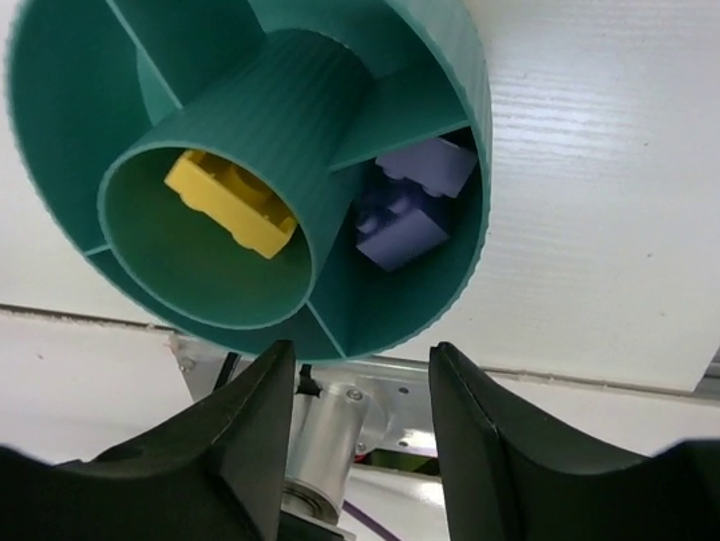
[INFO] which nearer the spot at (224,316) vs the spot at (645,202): The spot at (224,316)
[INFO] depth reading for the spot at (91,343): 38.3 cm
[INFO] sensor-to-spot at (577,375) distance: 30.7 cm
